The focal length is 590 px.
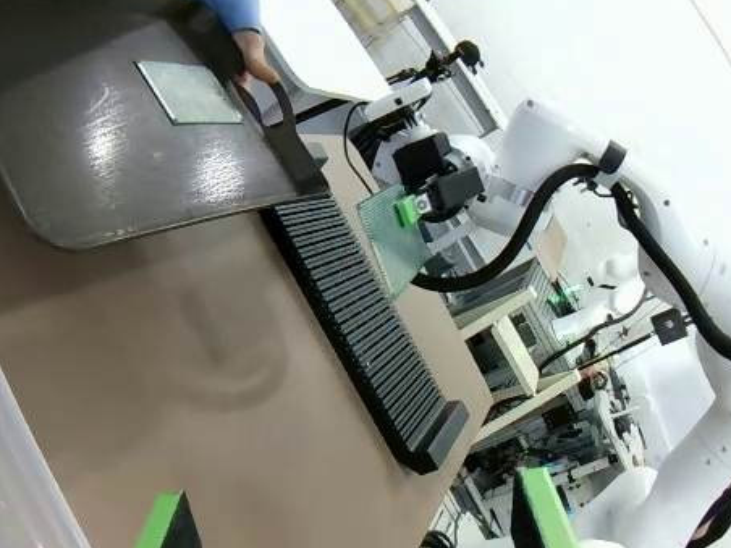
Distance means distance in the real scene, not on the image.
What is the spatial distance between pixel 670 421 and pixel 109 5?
131.53 inches

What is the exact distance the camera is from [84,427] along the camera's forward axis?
0.394 meters

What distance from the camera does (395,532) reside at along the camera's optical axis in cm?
65.2

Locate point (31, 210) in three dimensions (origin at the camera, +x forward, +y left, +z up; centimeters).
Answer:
(33.9, 21.6, 4.5)

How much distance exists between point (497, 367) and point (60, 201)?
2350 millimetres

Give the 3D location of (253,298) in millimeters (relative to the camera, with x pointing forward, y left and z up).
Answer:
(652, 126, -26)

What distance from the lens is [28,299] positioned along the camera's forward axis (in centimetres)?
40.5

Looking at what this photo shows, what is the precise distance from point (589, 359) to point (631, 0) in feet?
7.078

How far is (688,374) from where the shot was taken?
2.931 m

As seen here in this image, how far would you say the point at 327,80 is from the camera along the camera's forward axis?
4.080 ft

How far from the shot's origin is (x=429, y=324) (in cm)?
102.5

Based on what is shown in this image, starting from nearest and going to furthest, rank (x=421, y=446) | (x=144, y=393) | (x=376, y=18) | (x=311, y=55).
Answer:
(x=144, y=393) < (x=421, y=446) < (x=311, y=55) < (x=376, y=18)

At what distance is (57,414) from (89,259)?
0.507 feet

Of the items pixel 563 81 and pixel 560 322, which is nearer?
pixel 560 322

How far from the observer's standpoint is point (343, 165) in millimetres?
1053

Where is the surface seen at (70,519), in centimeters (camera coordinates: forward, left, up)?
(25.2, 14.9, -12.2)

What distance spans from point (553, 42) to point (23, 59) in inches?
134.20

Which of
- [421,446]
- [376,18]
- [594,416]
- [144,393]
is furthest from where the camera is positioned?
[376,18]

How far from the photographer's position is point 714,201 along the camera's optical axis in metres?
3.091

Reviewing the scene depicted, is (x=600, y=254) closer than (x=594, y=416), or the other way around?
(x=594, y=416)

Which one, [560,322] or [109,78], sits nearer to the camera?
[109,78]

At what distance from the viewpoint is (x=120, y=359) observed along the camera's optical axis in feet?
1.498

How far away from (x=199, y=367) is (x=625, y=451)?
2564 millimetres
